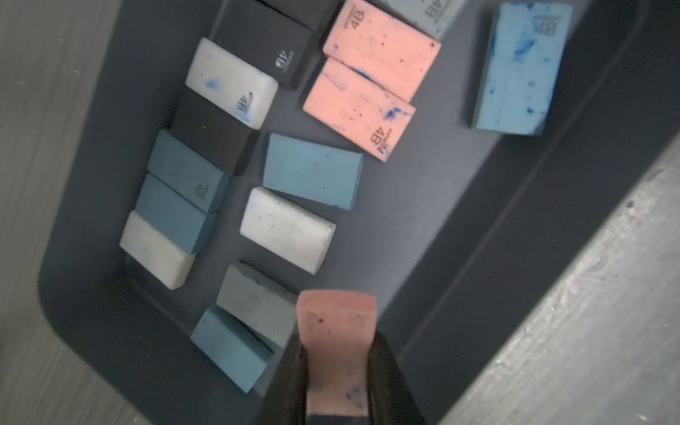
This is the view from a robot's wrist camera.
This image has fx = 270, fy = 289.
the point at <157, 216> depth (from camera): 146 millimetres
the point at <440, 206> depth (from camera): 125 millimetres
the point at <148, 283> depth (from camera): 170 millimetres
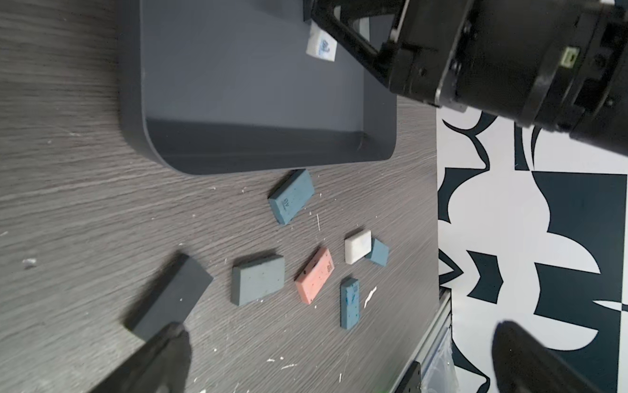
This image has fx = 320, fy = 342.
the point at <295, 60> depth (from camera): 272 millimetres
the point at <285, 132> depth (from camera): 269 millimetres
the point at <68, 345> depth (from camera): 168 millimetres
